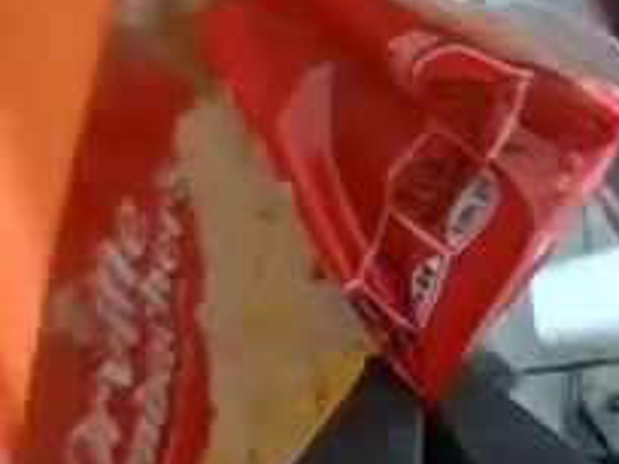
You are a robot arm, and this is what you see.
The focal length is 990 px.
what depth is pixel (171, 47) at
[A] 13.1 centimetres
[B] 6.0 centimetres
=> A
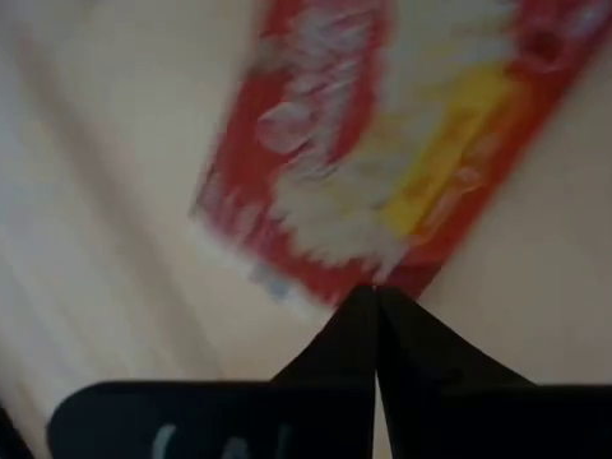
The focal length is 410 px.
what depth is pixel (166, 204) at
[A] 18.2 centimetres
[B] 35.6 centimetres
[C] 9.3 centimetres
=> A
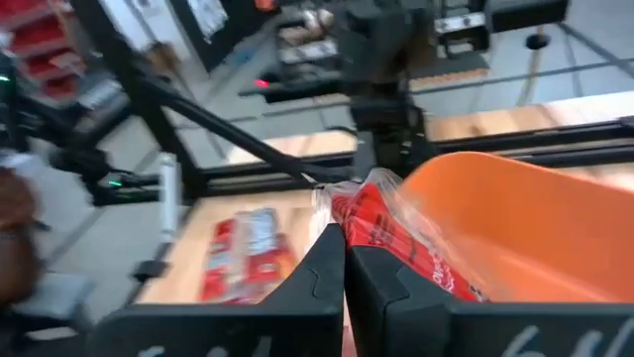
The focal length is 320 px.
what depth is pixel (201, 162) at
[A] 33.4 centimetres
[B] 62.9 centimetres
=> B
